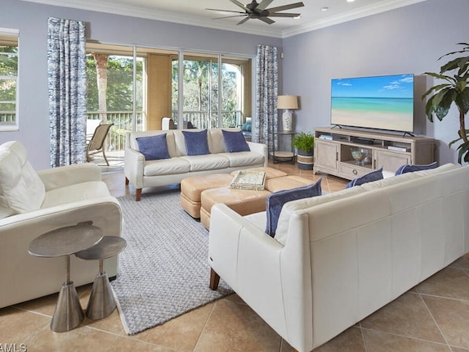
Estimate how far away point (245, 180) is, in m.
3.440
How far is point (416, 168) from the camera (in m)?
2.385
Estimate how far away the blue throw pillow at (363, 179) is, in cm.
211.1
